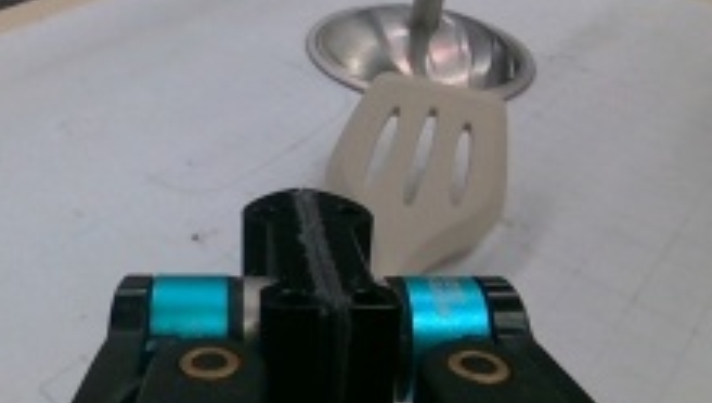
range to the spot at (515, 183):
15 in.
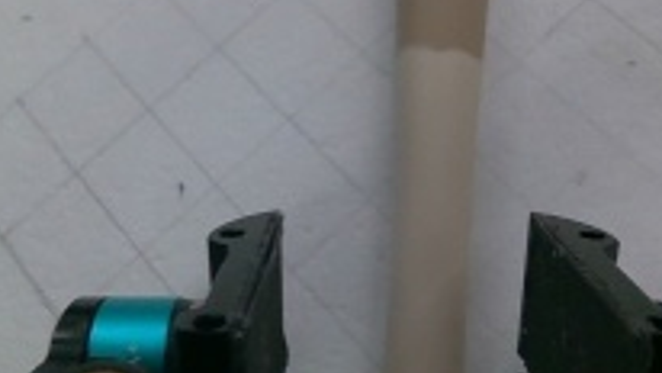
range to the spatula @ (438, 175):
5 in.
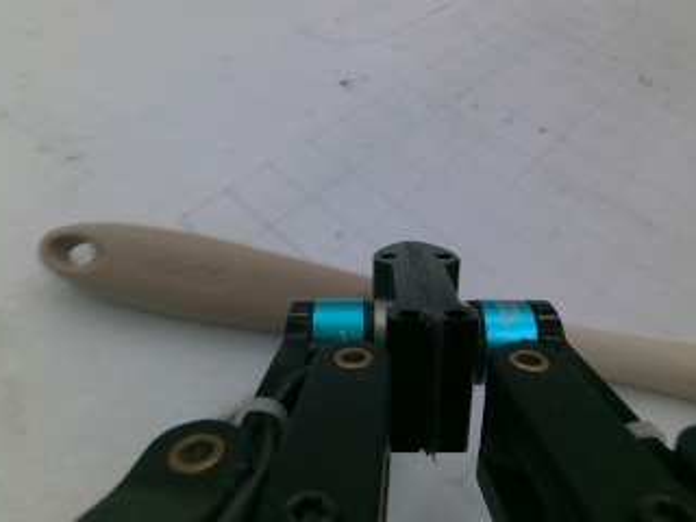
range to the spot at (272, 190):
7 in.
